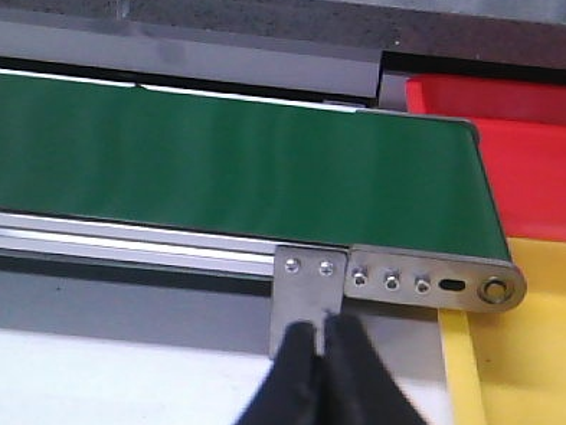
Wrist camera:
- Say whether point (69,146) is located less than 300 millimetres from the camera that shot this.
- Nope.
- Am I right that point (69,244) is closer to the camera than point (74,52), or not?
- Yep.
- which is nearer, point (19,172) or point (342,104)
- Point (19,172) is the nearer one.
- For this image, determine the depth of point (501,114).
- Roughly 614 millimetres from the viewpoint.
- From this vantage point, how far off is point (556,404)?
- Approximately 339 millimetres.
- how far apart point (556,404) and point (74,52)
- Straight line: 498 millimetres.
